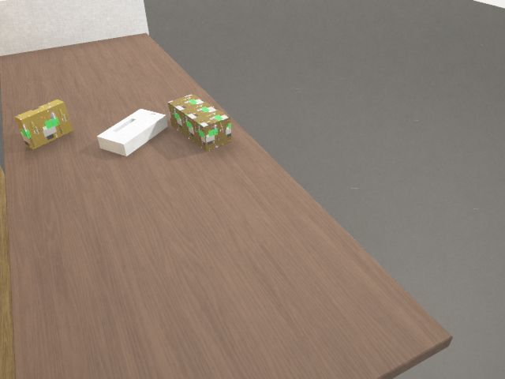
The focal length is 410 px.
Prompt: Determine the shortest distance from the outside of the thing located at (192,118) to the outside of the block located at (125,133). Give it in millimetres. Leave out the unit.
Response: 11

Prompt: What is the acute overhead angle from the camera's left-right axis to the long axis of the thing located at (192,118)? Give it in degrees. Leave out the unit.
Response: 52

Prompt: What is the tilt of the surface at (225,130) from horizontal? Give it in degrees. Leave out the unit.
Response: 90

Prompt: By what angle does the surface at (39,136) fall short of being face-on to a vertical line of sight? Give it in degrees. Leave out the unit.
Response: 90

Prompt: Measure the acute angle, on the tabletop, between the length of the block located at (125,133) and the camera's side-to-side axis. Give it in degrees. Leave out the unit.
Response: 62

